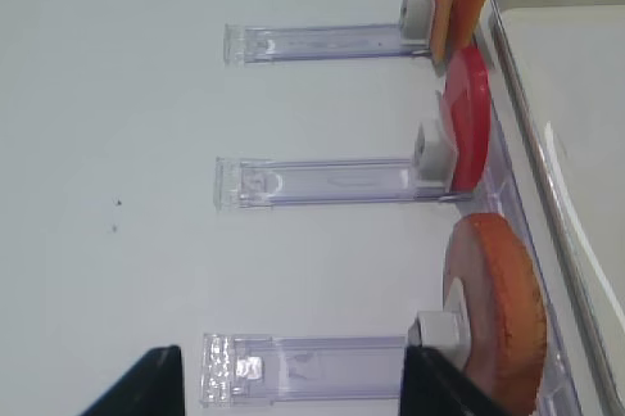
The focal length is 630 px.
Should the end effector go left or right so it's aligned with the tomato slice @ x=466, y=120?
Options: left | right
right
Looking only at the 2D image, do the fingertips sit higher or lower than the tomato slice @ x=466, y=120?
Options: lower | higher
lower
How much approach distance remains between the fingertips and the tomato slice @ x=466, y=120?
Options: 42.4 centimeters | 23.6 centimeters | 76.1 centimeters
23.6 centimeters
